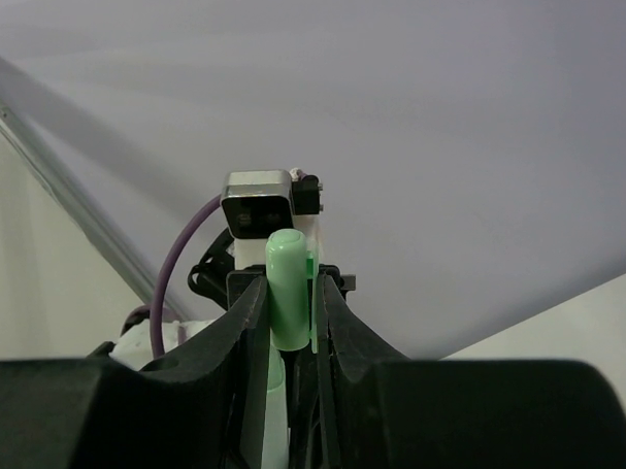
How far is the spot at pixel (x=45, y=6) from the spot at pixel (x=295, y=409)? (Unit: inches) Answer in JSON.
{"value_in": 30.1}
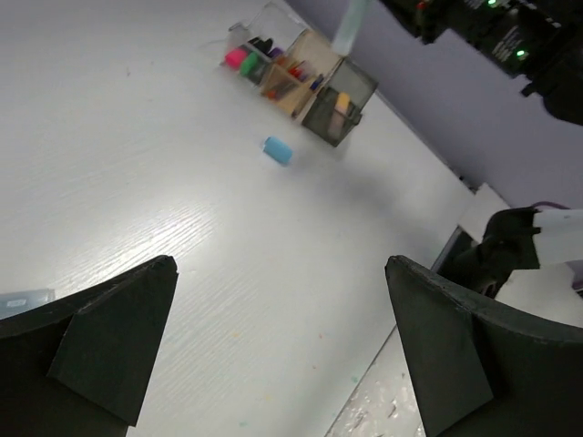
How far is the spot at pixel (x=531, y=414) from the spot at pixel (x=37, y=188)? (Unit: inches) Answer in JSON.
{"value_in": 16.9}
